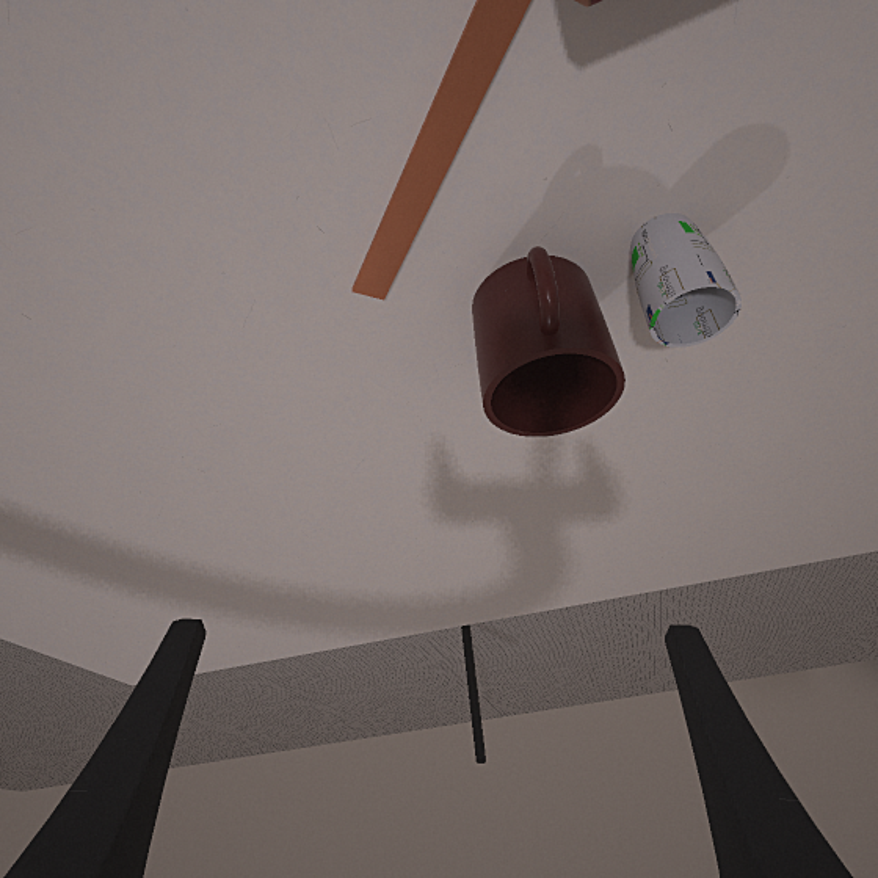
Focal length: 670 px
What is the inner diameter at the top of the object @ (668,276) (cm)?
4.2

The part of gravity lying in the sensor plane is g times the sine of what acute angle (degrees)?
56

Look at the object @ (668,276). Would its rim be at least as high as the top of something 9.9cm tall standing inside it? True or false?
False.

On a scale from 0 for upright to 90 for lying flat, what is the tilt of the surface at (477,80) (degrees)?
90

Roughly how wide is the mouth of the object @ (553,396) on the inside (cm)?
7.2

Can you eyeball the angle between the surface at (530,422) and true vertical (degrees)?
1

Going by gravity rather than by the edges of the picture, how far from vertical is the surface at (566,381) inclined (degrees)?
2

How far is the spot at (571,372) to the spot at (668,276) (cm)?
9.5

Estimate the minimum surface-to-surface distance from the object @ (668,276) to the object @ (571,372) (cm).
2.0

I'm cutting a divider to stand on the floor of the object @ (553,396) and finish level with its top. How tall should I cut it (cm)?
6.9

